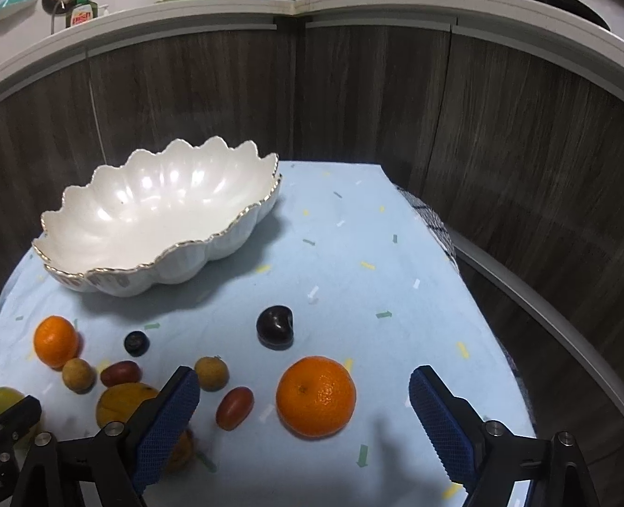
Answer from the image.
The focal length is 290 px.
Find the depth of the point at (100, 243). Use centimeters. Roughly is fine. ~28 centimeters
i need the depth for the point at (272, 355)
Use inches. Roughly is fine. ~8 inches
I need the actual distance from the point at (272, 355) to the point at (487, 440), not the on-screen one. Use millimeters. ~159 millimeters
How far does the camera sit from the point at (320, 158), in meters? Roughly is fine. ~0.64 meters
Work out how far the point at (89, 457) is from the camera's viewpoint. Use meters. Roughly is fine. ~0.04 meters
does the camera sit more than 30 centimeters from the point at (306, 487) nope
